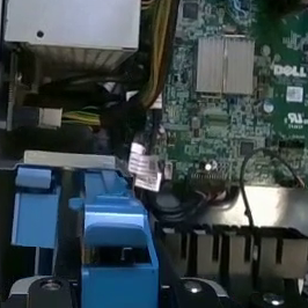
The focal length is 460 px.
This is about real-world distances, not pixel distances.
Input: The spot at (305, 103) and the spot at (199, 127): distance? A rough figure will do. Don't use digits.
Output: Eighty-seven millimetres.
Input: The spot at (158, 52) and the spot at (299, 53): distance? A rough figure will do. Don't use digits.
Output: One hundred fifty-one millimetres.
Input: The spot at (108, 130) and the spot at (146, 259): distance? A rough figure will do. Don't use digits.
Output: One hundred seventy-six millimetres.
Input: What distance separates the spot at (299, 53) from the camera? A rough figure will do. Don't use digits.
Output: Three hundred eighty millimetres.
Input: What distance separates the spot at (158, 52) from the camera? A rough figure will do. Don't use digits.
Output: Two hundred eighty-one millimetres.
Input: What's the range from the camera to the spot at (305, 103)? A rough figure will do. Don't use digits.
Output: Three hundred eighty-five millimetres.
